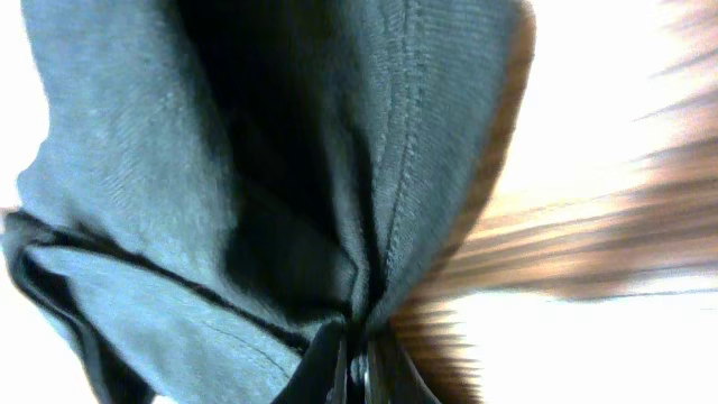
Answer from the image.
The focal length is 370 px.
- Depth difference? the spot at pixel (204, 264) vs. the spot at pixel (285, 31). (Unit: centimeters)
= 3.1
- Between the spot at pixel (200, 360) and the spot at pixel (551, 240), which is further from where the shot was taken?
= spot at pixel (200, 360)
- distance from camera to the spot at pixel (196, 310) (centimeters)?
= 13.3
